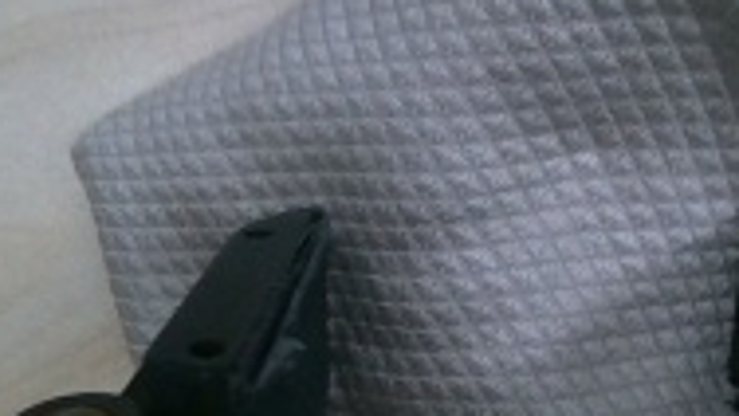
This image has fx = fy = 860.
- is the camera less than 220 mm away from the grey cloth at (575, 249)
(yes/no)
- Yes.
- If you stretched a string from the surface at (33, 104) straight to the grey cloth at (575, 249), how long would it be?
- 85 mm.
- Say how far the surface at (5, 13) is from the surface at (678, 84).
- 100 mm.
